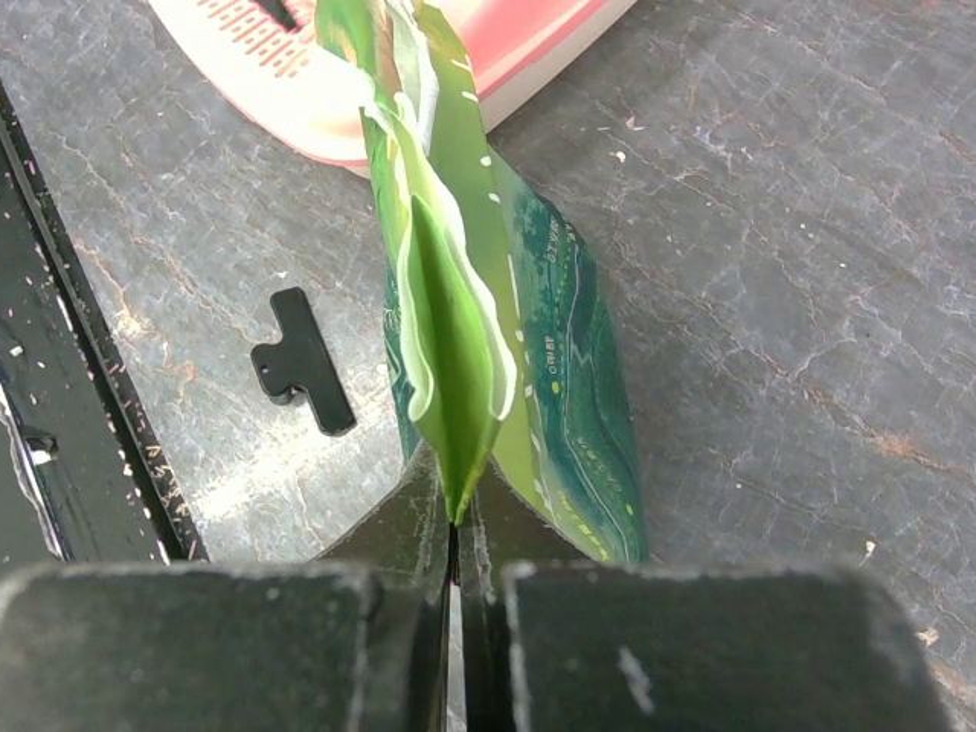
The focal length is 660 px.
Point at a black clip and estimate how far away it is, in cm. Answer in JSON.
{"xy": [293, 362], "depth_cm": 41.4}
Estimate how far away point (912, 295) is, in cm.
37.0
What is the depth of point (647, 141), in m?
0.42
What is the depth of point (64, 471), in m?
0.43
